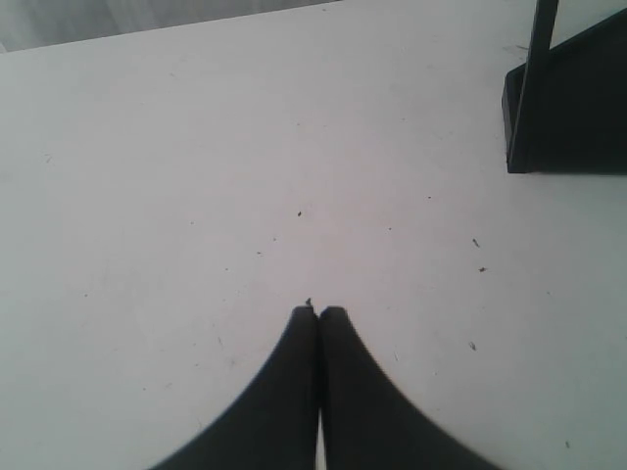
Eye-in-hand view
The estimated depth of the bare table seen at (x=196, y=196) from the camera is sixteen inches.
The picture puts the spot at pixel (x=211, y=349) at a depth of eleven inches.
The distance between the lens and the rack seen at (x=568, y=108) is fifteen inches.
The distance between the lens and the spot at pixel (x=510, y=240) is twelve inches.
